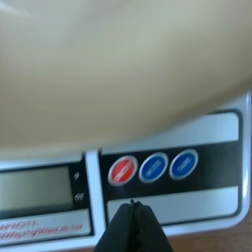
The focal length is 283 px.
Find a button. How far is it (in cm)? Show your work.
Pixel: (154, 167)
Opposite edges: (141, 180), (165, 155)
Apparent span = √((165 - 141)² + (180 - 155)²) = 35 px
Actual span ≈ 1.6 cm
Distance from the camera = focal length × actual span / apparent span = 283 × 1.6 / 35 = 12.9 cm
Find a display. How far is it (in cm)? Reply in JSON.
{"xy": [13, 193], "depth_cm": 12.7}
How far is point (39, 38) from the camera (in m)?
0.101
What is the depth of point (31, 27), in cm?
10.3
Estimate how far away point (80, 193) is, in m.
0.131
